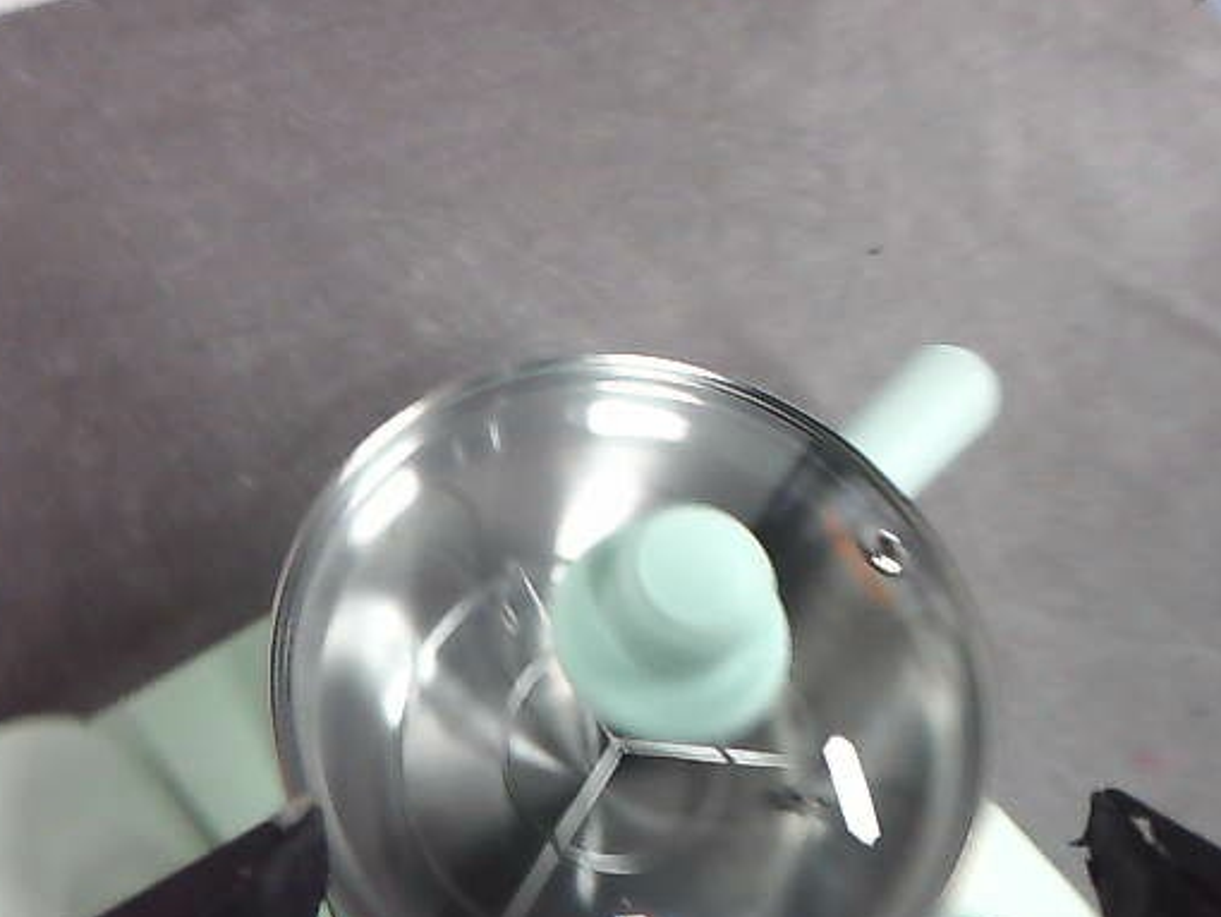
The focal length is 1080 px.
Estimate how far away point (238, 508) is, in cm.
38.0
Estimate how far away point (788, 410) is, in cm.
27.1
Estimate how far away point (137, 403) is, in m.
0.388
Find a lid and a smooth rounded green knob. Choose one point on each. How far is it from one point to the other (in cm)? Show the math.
Lid: at (626, 673), depth ≈ 20.9 cm
Smooth rounded green knob: at (673, 650), depth ≈ 20.3 cm
Offset across the image ≈ 1.1 cm
Depth offset = 20.9 − 20.3 = 0.6 cm
Straight-line distance = √(offset across the image² + depth offset²) = √(1.1² + 0.6²) = 1.3 cm
